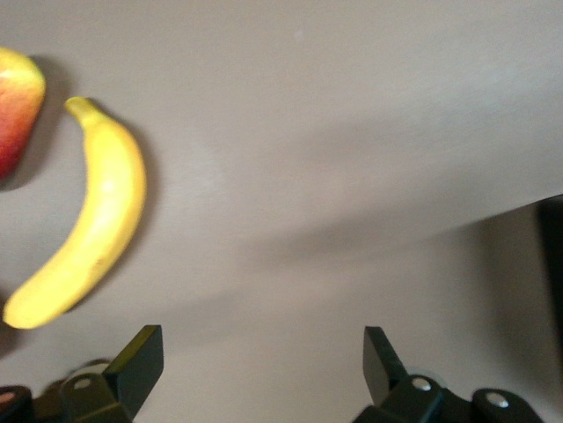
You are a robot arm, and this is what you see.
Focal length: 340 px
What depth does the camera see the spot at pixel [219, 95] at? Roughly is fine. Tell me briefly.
Looks like 27cm.
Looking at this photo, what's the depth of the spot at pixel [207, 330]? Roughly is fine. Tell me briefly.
30cm from the camera.
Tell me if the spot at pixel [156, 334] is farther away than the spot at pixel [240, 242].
nope
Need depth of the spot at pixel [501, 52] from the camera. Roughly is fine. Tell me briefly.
About 27cm from the camera.
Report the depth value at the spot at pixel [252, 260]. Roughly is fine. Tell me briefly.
Looks like 29cm.
